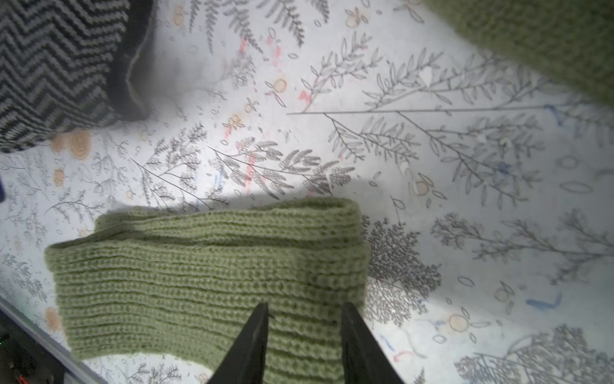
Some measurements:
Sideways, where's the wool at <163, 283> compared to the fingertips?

left: 10.9 cm

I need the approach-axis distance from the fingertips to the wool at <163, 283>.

approx. 5.4 cm

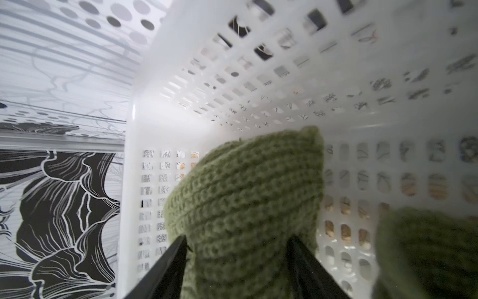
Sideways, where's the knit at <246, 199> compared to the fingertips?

right: 0.4 cm

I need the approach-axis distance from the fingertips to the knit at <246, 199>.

approx. 0.5 cm

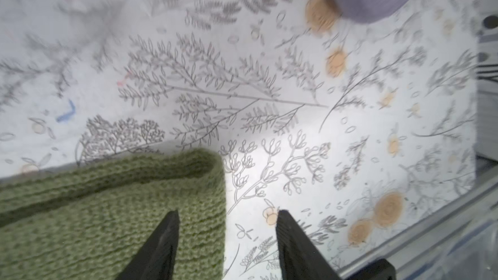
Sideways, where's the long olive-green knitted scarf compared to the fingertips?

left: 10.3 cm

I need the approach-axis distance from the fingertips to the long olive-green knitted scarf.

approx. 1.3 cm

